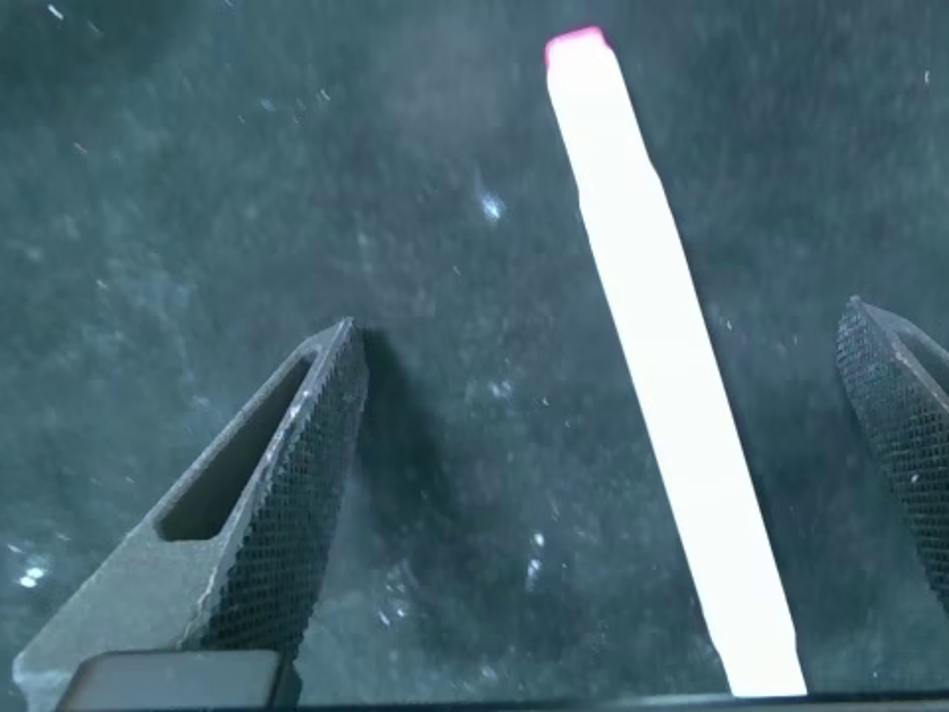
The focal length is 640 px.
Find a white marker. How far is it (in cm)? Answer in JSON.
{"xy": [665, 376], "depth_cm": 12.4}
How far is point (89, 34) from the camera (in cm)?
12.5
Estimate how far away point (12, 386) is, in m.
0.124
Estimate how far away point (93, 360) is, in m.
0.125
